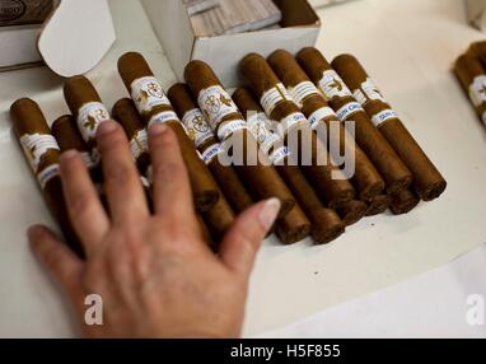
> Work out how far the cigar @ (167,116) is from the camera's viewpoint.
The camera is separated from the cigar @ (167,116) by 59.7 centimeters.
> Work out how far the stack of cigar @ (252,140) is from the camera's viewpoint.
The camera is separated from the stack of cigar @ (252,140) by 60.2 centimeters.
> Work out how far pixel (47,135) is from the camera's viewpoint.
The camera is separated from pixel (47,135) by 59.0 centimeters.
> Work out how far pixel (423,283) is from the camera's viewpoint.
The camera is separated from pixel (423,283) by 61.0 centimeters.
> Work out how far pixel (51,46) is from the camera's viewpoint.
The camera is separated from pixel (51,46) by 59.9 centimeters.
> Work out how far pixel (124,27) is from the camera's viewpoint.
The camera is separated from pixel (124,27) by 69.7 centimeters.
